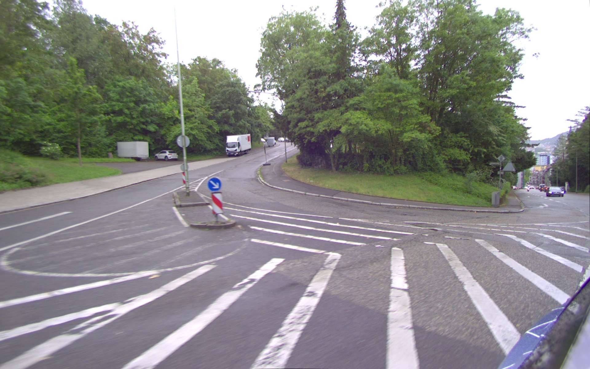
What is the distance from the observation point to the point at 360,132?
22.8 meters

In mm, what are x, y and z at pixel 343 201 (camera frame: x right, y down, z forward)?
(2800, 1061, 16272)

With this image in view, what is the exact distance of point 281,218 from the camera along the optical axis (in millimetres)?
10658

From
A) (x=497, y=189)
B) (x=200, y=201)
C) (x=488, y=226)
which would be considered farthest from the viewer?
(x=497, y=189)

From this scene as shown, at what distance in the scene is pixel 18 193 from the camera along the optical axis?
51.8ft

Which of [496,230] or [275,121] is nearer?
[496,230]

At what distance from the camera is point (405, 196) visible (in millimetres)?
18546

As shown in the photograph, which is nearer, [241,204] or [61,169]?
[241,204]

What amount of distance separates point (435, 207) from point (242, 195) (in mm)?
10537

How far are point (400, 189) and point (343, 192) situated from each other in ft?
12.8

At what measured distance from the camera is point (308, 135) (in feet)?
74.8

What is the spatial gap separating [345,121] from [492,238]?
1680 cm

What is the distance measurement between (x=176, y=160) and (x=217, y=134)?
925 cm

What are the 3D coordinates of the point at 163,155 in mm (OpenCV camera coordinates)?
(-19176, -3723, 45998)

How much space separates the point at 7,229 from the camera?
25.7ft

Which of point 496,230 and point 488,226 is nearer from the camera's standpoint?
point 496,230

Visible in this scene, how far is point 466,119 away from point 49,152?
4566cm

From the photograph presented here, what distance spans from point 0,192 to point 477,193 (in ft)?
95.5

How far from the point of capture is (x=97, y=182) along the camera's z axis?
2117 cm

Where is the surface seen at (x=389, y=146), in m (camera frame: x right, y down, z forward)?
(7.70, -2.57, 23.93)

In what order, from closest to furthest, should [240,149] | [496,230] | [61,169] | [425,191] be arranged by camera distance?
[496,230], [425,191], [61,169], [240,149]

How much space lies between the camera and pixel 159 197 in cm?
1503

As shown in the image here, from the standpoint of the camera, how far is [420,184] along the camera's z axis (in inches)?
845
